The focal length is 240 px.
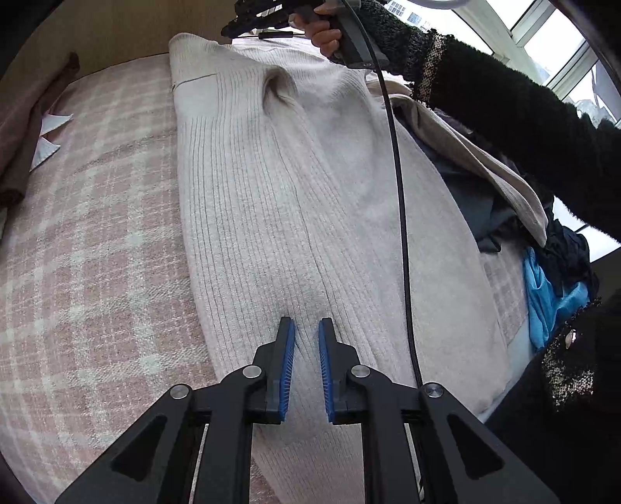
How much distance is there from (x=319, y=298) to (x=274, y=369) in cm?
5.0

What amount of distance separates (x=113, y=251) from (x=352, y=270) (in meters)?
0.152

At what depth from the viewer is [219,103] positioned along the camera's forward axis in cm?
15.6

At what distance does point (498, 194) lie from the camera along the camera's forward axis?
25.0 cm

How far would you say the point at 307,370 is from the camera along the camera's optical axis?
108 mm

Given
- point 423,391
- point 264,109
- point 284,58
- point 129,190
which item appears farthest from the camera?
point 284,58

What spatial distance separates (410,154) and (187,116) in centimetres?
22.0

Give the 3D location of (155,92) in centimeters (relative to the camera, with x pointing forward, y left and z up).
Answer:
(18.0, 17.4, 19.4)

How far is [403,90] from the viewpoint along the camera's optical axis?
0.248 meters

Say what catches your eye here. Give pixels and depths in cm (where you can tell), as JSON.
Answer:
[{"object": "cream ribbed knit sweater", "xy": [294, 202], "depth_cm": 14.0}, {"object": "pink plaid bed cover", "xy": [97, 240]}]

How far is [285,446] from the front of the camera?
9.0cm

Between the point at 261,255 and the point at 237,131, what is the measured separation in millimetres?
99

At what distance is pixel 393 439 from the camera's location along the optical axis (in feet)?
0.151

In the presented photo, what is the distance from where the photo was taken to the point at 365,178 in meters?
0.191

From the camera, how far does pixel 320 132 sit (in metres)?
0.201

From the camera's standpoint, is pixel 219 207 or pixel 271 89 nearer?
pixel 219 207

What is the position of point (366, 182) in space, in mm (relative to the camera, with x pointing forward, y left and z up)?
(190, -51, 67)

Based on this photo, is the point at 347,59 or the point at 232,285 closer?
the point at 232,285
